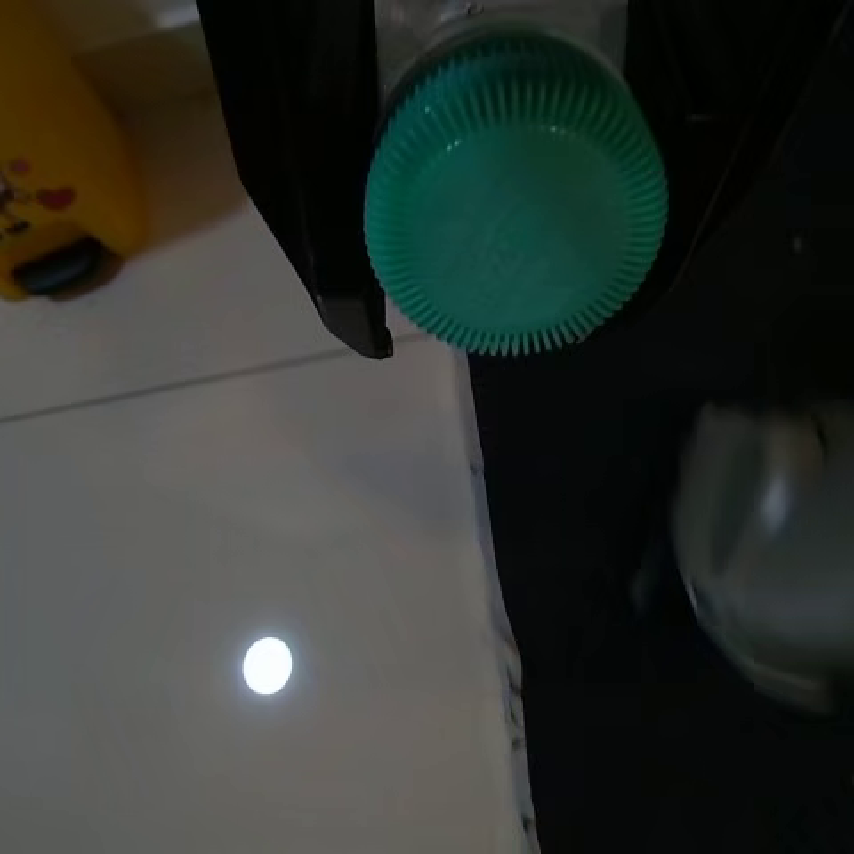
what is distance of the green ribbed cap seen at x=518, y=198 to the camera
about 6.6 cm
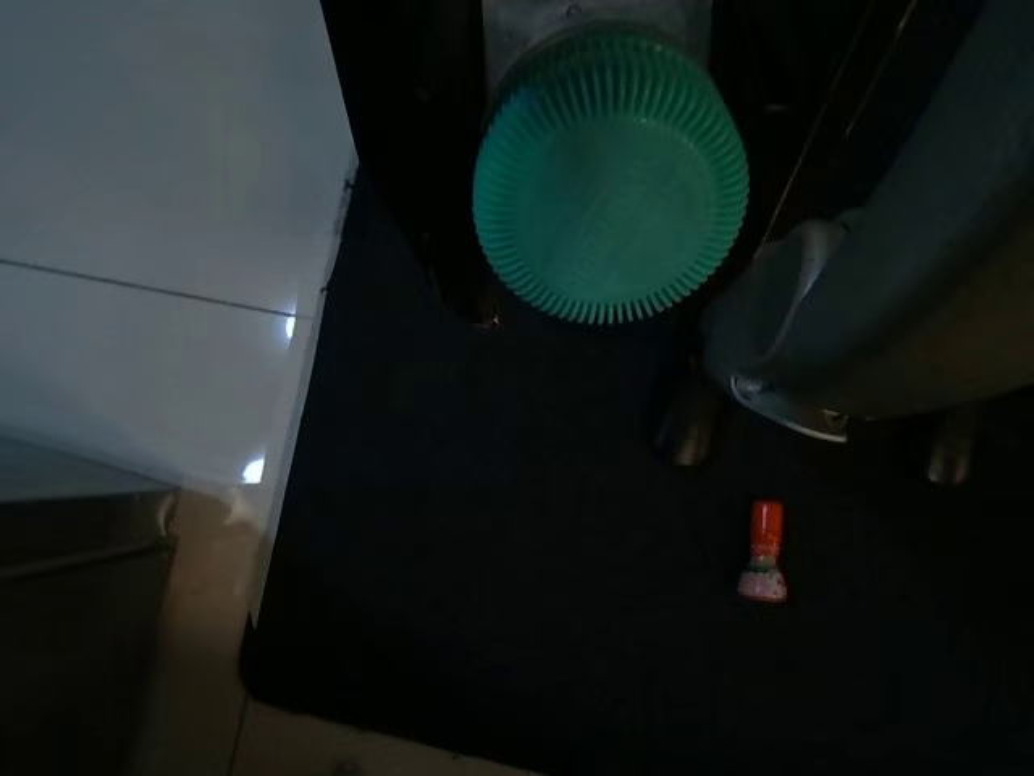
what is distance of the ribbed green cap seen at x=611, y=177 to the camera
about 6.6 cm
